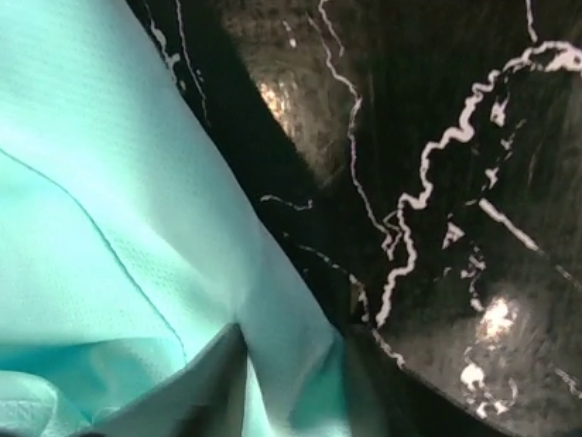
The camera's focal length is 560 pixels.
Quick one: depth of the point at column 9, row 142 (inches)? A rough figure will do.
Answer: 5 inches
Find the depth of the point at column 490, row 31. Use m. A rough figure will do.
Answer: 0.11 meters
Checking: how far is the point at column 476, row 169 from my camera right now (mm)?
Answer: 121 millimeters
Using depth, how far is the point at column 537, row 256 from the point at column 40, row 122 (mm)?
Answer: 117 millimeters
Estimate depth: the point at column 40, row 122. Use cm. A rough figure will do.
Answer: 13 centimeters
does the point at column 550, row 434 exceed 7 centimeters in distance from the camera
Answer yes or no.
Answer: yes
